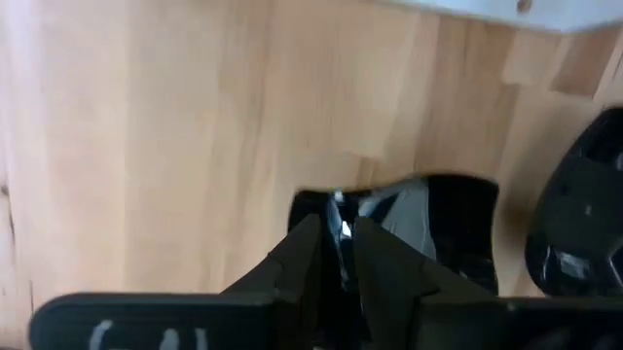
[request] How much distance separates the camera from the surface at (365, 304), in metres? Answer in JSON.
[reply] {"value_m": 0.09}
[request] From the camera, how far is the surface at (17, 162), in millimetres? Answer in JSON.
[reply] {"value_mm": 169}
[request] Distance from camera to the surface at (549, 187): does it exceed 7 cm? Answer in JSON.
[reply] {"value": true}
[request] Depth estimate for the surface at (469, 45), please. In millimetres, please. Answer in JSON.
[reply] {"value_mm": 145}
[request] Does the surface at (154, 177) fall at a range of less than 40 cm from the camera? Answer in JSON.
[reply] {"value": true}
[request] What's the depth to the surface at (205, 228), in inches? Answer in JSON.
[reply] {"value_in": 7}
